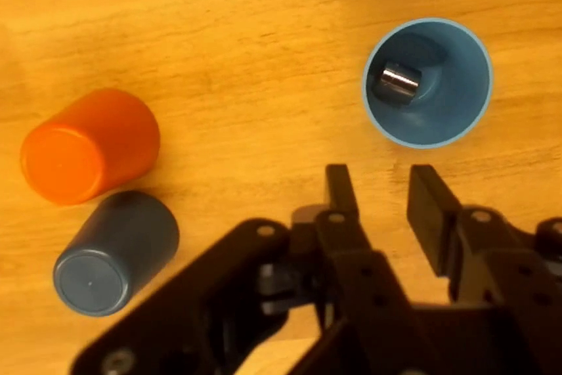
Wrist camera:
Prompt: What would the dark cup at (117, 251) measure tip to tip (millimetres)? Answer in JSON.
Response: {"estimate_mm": 105}

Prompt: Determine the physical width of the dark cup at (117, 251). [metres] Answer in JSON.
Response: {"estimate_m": 0.062}

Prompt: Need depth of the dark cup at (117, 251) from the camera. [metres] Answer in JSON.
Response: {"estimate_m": 0.324}

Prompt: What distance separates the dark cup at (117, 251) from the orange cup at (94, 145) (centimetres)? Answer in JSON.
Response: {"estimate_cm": 7.3}

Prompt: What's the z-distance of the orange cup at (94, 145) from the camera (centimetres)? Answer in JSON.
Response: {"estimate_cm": 30.8}

